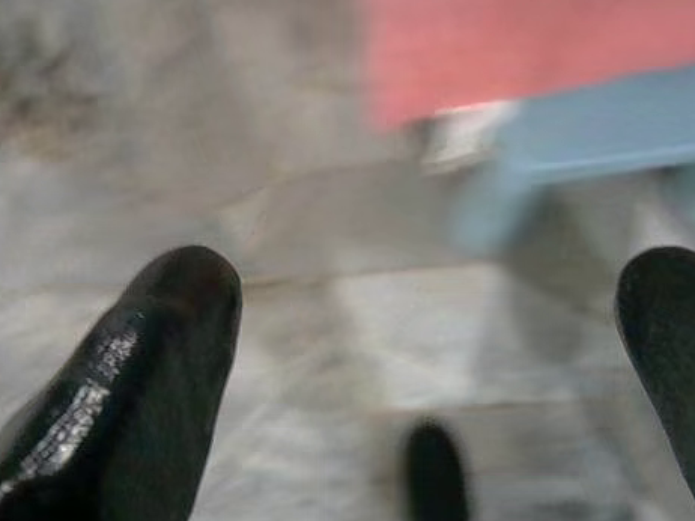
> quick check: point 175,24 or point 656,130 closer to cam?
Point 656,130
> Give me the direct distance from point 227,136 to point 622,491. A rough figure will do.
64 centimeters
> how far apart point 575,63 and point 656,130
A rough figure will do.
8 centimeters
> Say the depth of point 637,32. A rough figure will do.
33 centimeters
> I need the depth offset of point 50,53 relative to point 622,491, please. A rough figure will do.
25 centimeters
